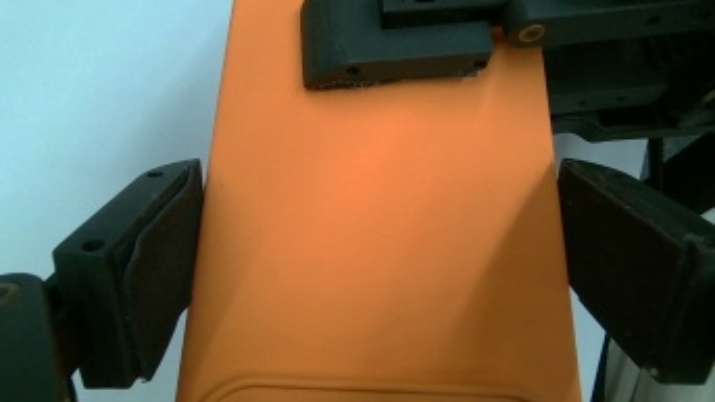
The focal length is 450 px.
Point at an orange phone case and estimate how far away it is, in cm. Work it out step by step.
Pixel: (378, 315)
Edges: (207, 186), (555, 186)
Apparent size = 555 - 207 = 348 px
Actual size ~ 6.7 cm
Distance from the camera = focal length * actual size / apparent size = 450 * 6.7 / 348 = 8.7 cm
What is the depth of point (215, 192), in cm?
8.6
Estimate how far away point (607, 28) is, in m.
0.092
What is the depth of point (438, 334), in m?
0.078
